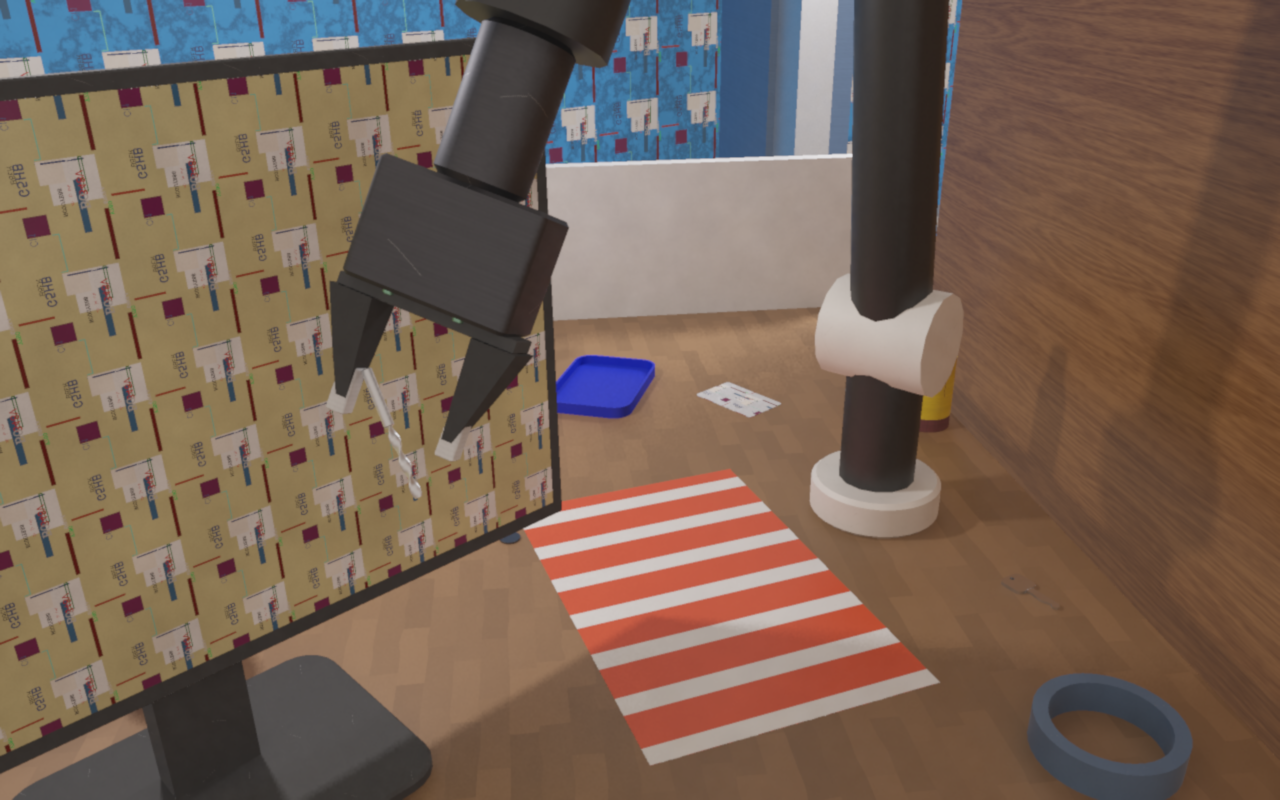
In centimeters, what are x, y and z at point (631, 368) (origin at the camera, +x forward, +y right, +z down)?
(128.2, -1.1, -3.9)

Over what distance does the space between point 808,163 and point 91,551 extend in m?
1.081

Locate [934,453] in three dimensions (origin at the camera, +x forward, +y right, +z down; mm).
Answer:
(1072, 305, 55)

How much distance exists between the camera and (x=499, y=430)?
0.722m

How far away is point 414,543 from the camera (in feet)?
2.291

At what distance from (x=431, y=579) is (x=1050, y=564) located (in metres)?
0.525

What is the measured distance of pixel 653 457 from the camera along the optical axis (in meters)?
1.070

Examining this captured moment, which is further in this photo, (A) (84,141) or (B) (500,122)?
(A) (84,141)

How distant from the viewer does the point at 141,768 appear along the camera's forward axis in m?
0.662

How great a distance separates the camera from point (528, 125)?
0.431 metres

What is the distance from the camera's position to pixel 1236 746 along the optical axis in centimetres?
68.4

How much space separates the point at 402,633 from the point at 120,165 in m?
0.428

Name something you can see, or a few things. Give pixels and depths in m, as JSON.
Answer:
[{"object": "card", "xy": [739, 399], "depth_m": 1.199}]

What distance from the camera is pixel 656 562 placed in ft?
2.922

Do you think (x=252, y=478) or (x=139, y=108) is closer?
(x=139, y=108)

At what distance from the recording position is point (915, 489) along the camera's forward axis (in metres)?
0.932

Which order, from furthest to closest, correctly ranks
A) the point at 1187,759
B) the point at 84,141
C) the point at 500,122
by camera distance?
1. the point at 1187,759
2. the point at 84,141
3. the point at 500,122

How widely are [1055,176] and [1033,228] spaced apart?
2.93 inches
